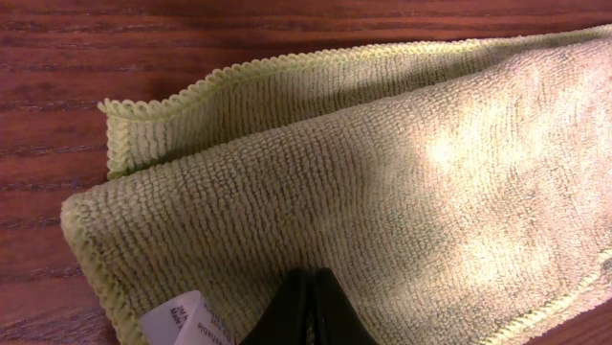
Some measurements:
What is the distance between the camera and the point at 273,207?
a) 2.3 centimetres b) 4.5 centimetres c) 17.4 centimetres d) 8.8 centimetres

d) 8.8 centimetres

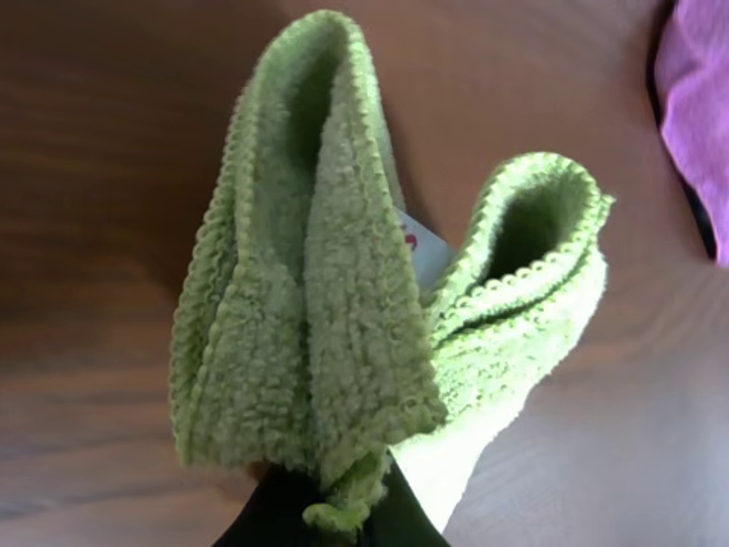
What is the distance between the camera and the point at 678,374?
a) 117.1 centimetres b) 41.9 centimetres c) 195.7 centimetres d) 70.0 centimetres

b) 41.9 centimetres

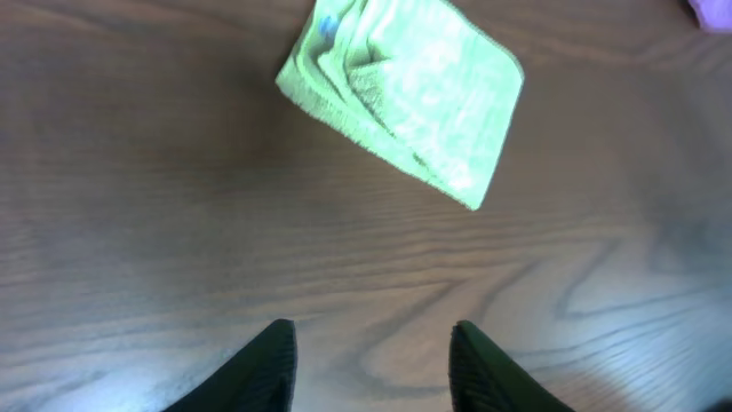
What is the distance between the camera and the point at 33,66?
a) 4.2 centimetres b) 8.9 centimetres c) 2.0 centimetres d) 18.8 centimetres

d) 18.8 centimetres

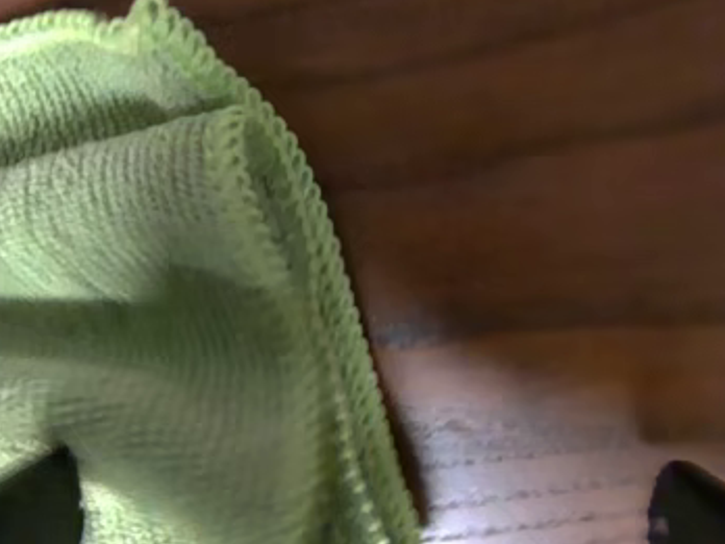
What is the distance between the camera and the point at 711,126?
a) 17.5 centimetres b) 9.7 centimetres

b) 9.7 centimetres

